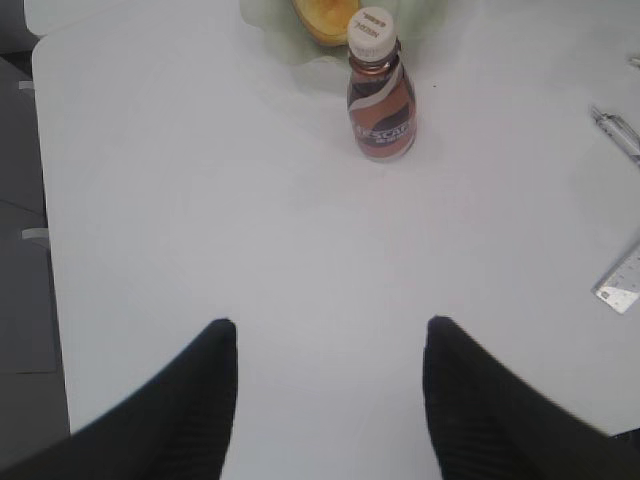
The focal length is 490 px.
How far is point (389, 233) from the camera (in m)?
0.45
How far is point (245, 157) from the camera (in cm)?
50.2
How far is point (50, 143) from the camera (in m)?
0.56
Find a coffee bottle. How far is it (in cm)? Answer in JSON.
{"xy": [381, 99], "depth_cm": 37.1}
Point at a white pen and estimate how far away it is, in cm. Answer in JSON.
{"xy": [616, 129], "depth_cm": 43.5}
